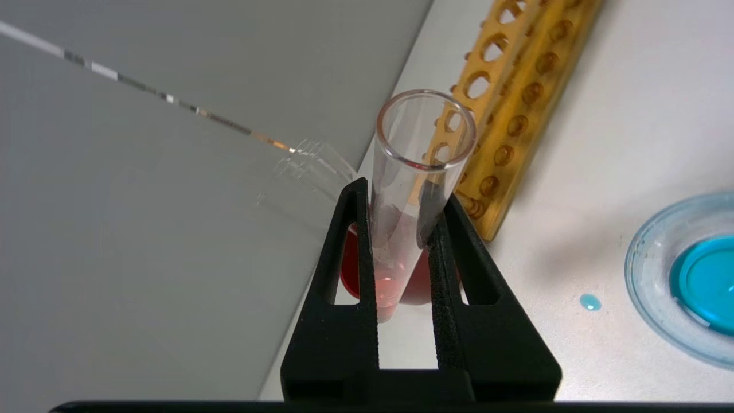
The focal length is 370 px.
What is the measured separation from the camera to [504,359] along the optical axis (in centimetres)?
6.8

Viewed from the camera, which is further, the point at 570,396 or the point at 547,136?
the point at 547,136

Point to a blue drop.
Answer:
(589, 302)

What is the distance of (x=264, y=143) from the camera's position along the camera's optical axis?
0.41m

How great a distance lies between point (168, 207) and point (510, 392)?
1.255 feet

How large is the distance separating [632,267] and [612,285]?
0.02 metres

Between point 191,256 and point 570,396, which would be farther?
point 191,256

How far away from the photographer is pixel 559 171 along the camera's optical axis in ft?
0.99

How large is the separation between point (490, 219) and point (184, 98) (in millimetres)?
304

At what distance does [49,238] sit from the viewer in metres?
0.33

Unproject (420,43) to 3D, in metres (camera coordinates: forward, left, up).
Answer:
(0.468, -0.073, 0.203)

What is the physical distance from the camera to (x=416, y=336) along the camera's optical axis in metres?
0.36

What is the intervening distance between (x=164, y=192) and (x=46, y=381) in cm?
22.2

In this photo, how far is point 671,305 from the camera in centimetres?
22.7

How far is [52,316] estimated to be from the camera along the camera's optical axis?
0.35 metres

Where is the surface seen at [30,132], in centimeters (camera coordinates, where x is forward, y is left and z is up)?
(29.6, 26.9, 5.8)

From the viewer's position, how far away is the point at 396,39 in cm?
46.3
